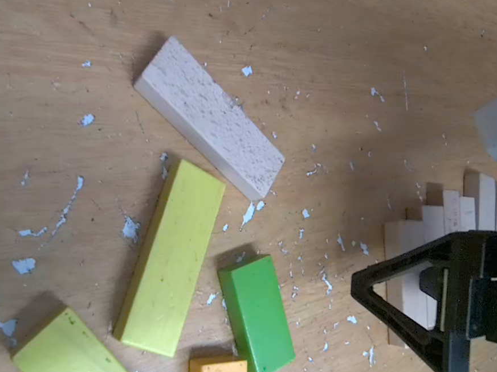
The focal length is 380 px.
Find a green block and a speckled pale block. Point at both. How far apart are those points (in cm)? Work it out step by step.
Green block: pixel (248, 282), depth: about 21.2 cm
Speckled pale block: pixel (176, 86), depth: about 19.3 cm
Gap in the image plane: about 10.2 cm
Depth gap = 21.2 - 19.3 = 1.9 cm
Total distance = sqrt(gap in the image plane^2 + depth gap^2) = sqrt(10.2^2 + 1.9^2) = 10.4 cm
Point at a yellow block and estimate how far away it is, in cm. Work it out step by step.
Location: (179, 230)
Edge pixels: (142, 348), (201, 170)
Span in pixels = sqrt((201 - 142)^2 + (348 - 170)^2) = 188 px
Real span: about 8.8 cm
Distance = focal length * real span / span in pixels = 380 * 8.8 / 188 = 17.8 cm
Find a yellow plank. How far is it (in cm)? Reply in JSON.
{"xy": [65, 360], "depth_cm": 16.2}
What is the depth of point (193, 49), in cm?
21.5
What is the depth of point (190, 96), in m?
0.198
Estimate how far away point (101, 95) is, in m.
0.187
